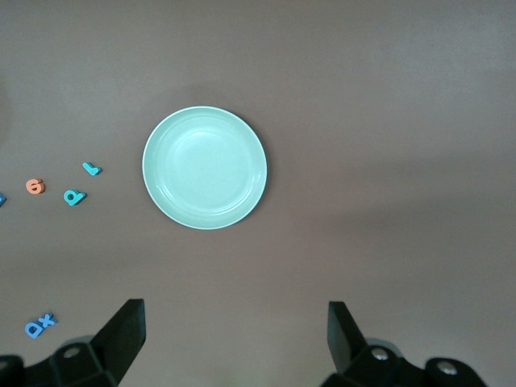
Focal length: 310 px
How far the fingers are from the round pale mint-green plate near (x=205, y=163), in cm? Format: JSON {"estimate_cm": 37.8}
